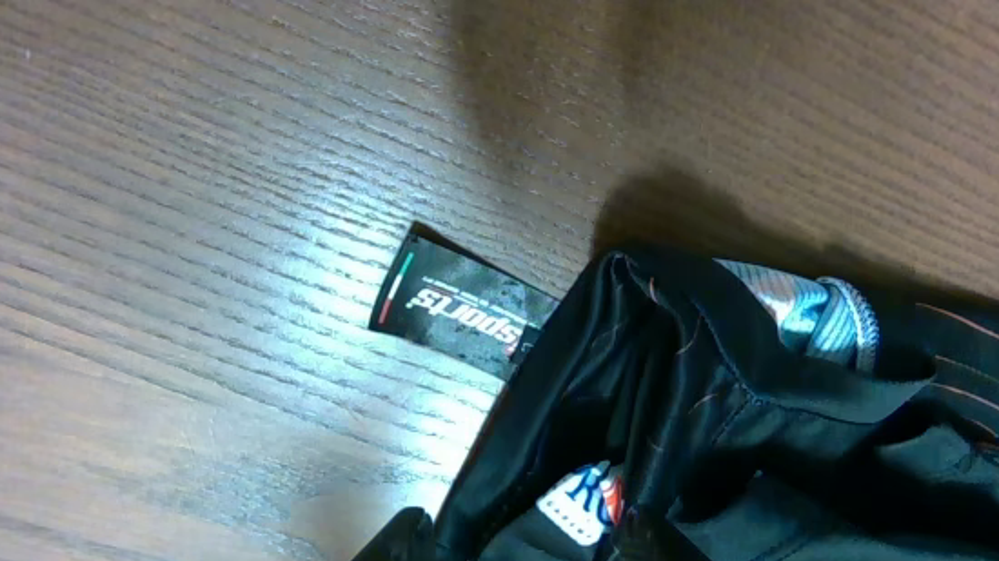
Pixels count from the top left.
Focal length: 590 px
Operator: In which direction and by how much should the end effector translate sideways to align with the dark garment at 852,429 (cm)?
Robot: Right: 9.0 cm.
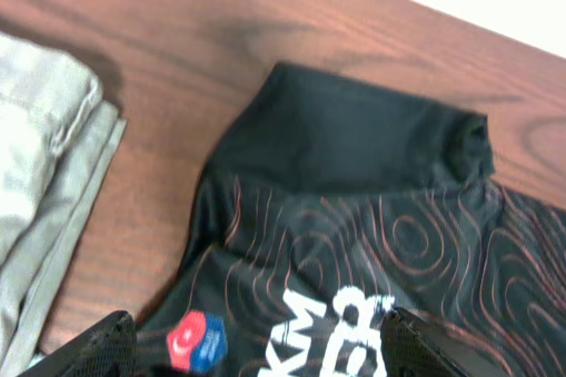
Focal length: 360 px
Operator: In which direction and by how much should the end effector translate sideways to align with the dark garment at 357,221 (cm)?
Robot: Right: 7.8 cm.
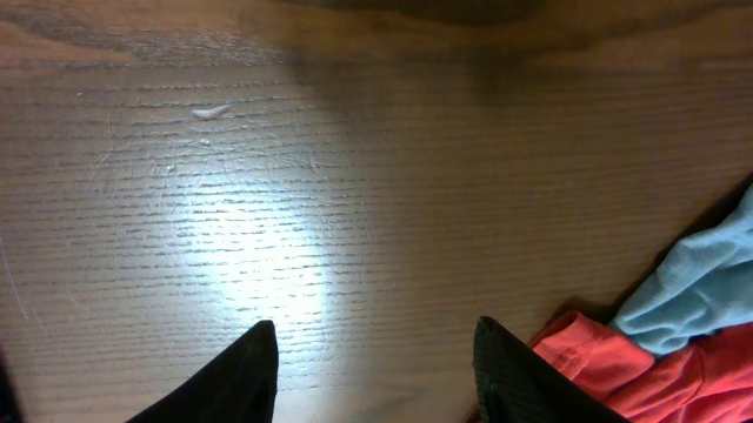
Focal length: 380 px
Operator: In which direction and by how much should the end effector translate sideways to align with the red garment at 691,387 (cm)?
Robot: Right: 17.1 cm.
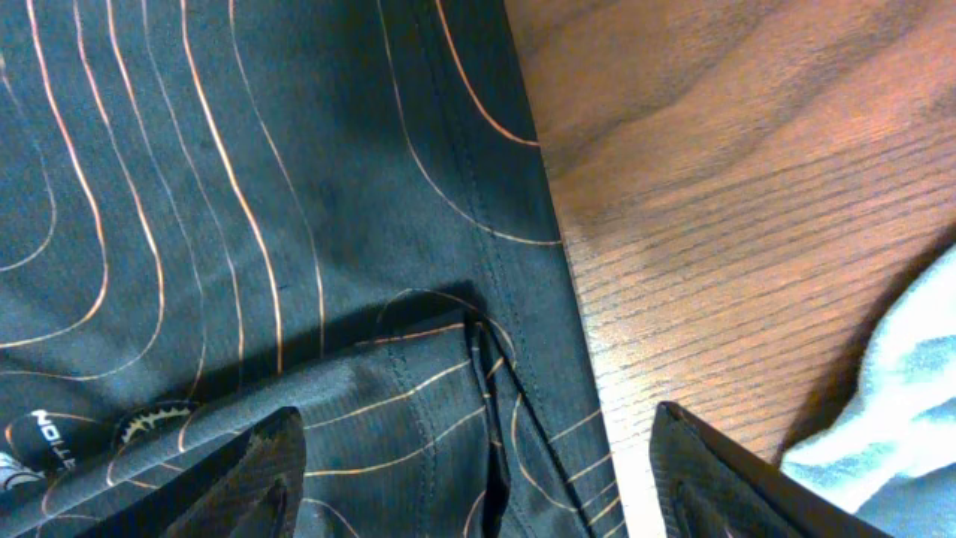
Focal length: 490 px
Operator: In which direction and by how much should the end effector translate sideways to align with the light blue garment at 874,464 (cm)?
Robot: Right: 11.1 cm.
